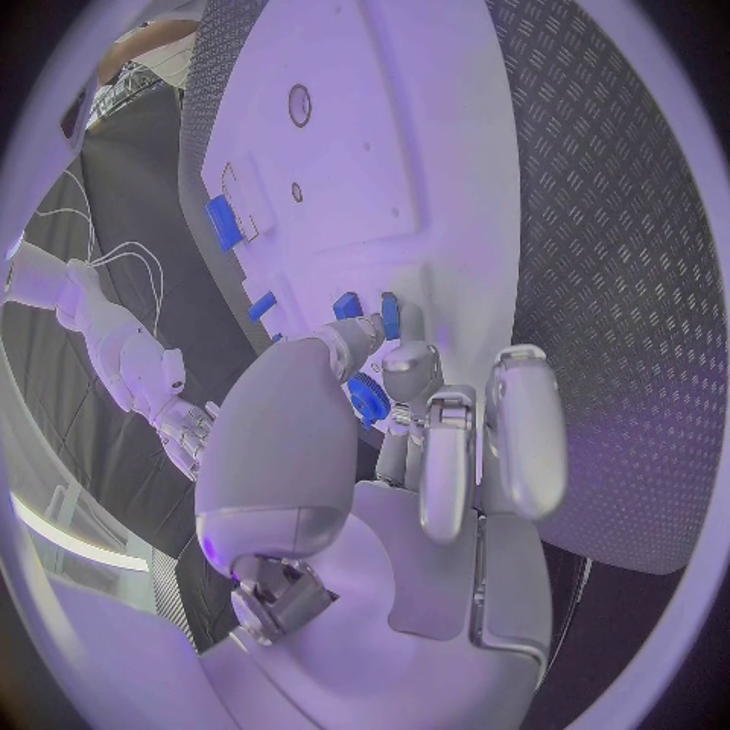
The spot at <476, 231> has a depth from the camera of 8.3 centimeters.
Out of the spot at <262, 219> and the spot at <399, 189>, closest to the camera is the spot at <399, 189>.
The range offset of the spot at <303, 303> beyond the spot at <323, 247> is 7.5 centimeters.
